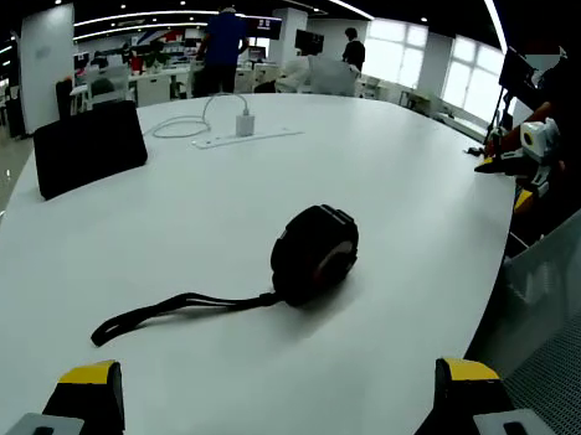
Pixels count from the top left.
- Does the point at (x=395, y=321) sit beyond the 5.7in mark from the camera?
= yep
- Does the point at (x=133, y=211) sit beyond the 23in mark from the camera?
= nope
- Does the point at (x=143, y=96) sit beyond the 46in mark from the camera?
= yep
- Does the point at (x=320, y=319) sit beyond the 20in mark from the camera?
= nope
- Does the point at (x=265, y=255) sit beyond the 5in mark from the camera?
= yep
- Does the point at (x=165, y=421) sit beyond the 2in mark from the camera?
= yep
